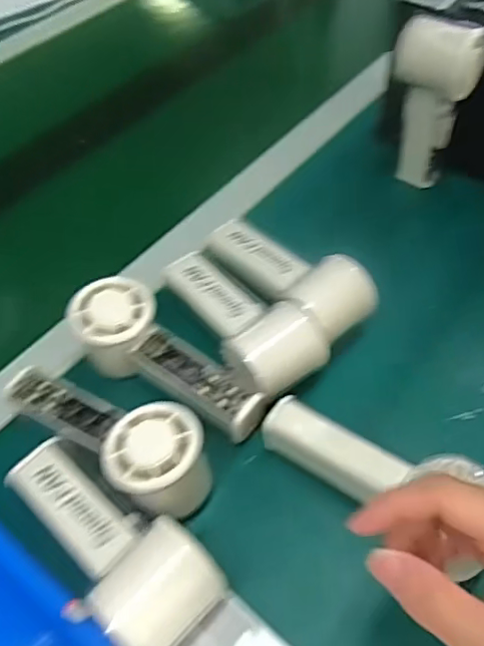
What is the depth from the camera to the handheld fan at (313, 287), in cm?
47.6
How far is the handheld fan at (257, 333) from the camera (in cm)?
45.1
